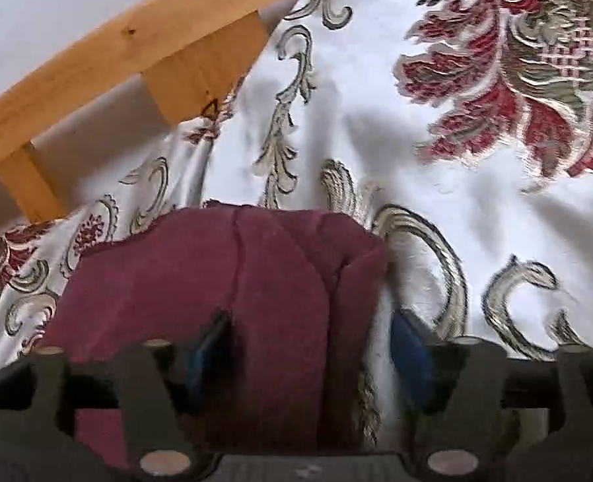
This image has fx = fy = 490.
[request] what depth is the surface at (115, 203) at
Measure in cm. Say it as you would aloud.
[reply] Forty-one centimetres
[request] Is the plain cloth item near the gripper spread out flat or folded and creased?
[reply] Folded and creased
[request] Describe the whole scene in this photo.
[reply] A maroon piece of cloth lies on a white fabric cover decorated with red floral and scrolling patterns. A light wooden rail runs across the upper left. The dark fingers of a gripper reach in along the bottom edge.
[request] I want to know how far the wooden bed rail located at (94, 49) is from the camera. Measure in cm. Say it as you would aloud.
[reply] Thirty-nine centimetres
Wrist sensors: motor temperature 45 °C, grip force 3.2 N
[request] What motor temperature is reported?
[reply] 45 °C
